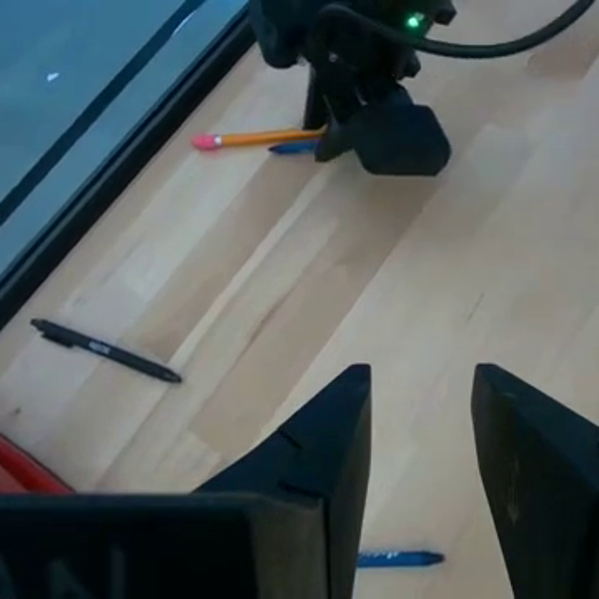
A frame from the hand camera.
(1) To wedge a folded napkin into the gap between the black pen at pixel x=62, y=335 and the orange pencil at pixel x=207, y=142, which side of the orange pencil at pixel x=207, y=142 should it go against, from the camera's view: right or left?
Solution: Left.
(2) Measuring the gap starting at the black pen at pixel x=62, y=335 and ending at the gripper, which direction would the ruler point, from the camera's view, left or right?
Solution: Right.
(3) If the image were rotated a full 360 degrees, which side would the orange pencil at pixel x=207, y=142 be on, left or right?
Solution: Left.
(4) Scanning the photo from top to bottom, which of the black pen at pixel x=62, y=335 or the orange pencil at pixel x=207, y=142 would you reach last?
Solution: The black pen.
